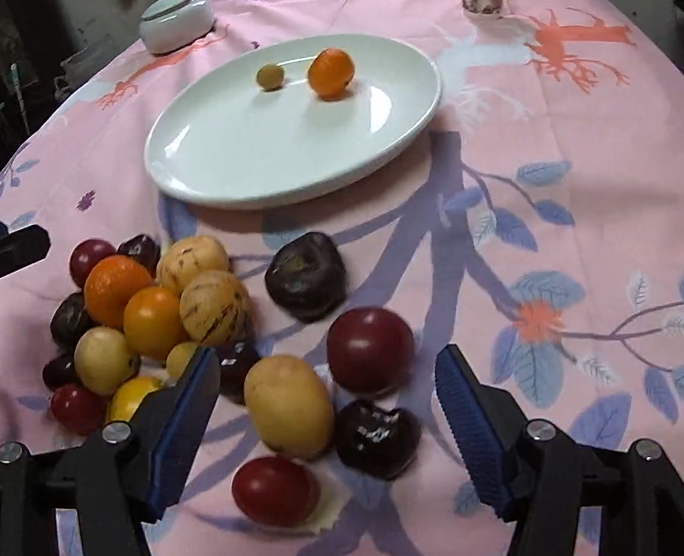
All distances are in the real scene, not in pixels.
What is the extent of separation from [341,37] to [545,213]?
281mm

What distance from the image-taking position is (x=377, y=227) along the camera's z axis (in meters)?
0.242

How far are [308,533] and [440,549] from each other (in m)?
0.055

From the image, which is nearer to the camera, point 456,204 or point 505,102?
point 456,204

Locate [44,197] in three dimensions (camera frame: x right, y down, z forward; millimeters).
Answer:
(-341, -87, 357)

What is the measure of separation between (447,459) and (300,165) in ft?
0.723

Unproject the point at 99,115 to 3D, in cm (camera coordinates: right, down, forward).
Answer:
(-34.4, -22.6, 45.2)

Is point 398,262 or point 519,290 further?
point 398,262

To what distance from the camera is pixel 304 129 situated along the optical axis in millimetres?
312

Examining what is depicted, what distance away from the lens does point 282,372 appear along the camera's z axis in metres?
0.156

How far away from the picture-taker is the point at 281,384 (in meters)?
0.152

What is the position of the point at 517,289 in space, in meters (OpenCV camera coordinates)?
(0.094, 0.007, 0.199)

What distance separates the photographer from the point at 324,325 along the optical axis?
21.0 cm

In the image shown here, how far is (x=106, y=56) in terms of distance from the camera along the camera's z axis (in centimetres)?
96.7

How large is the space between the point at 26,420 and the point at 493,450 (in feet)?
0.874

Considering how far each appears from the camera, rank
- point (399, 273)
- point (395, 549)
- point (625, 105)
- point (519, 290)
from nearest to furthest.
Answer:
point (395, 549) < point (519, 290) < point (399, 273) < point (625, 105)

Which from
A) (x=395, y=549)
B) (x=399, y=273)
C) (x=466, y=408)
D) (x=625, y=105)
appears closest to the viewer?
(x=466, y=408)

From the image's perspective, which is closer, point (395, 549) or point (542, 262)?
point (395, 549)

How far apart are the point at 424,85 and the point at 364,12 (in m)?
0.293

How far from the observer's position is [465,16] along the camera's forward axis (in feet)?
1.359

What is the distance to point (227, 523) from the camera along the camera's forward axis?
0.145 m

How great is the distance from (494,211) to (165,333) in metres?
0.202

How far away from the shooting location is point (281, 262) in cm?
21.4
